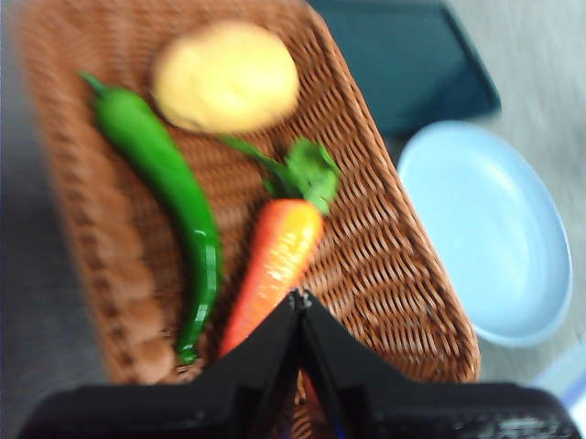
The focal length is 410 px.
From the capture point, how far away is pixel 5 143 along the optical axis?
0.244m

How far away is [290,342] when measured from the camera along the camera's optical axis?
104 mm

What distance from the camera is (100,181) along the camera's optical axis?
214mm

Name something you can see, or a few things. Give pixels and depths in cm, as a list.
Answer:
- yellow-brown potato (226, 78): 24.1 cm
- long green pepper (165, 184): 23.6 cm
- brown wicker basket (385, 264): 28.3 cm
- carrot (275, 261): 24.2 cm

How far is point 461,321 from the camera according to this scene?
0.848ft

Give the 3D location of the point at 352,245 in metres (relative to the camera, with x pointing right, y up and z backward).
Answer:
(0.037, -0.018, -0.296)

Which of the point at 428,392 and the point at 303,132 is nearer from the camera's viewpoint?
the point at 428,392

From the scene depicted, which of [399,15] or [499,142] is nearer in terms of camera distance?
[499,142]

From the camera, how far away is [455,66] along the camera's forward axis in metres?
0.461

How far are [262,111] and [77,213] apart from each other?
0.413 feet

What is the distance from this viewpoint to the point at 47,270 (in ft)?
0.754

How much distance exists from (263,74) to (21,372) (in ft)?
0.680

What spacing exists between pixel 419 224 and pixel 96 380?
210 mm

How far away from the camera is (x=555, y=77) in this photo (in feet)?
1.837

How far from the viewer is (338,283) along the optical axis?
293mm

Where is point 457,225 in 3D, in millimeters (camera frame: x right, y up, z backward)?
(144, -5, -381)

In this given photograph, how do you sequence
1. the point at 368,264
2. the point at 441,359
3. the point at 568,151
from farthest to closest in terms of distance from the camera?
the point at 568,151 > the point at 368,264 > the point at 441,359

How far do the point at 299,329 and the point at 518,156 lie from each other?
388 millimetres
